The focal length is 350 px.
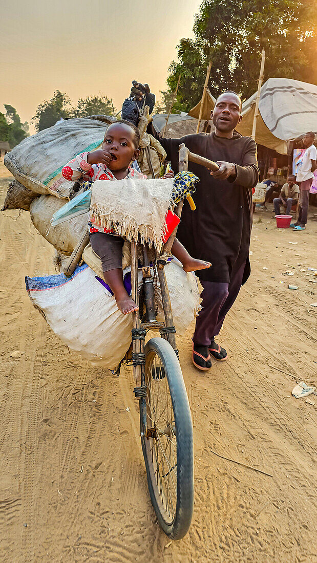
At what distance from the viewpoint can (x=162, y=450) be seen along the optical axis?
1.74 meters

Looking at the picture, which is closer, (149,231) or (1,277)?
(149,231)

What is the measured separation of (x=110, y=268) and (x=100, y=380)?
51.2 inches

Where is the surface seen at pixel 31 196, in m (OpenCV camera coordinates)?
(-1.17, -0.78, 3.24)

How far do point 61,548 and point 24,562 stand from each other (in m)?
0.16

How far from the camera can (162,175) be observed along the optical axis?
2650 millimetres

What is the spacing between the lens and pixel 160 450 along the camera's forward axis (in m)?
1.82

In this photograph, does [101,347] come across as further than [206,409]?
No

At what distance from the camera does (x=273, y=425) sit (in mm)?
2348

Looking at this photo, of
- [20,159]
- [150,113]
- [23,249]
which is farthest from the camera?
[23,249]

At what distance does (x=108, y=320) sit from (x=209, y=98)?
41.3ft

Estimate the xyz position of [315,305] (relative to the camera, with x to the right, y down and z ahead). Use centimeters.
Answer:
(182, 28, 407)

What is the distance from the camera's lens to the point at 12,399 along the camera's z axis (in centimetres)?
249

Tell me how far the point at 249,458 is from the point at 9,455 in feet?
4.64

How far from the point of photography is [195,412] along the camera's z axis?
2.44 m

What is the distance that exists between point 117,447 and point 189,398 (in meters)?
0.64

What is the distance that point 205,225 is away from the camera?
270cm

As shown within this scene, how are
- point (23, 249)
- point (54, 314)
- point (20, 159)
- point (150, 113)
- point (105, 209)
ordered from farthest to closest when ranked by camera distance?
point (23, 249)
point (20, 159)
point (150, 113)
point (54, 314)
point (105, 209)

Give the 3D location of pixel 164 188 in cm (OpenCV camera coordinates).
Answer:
(3, -45, 170)

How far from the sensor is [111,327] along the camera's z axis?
73.9 inches

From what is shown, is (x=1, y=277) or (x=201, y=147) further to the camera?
(x=1, y=277)

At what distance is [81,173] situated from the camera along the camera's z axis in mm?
1904

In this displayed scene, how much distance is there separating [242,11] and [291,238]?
15.1 m
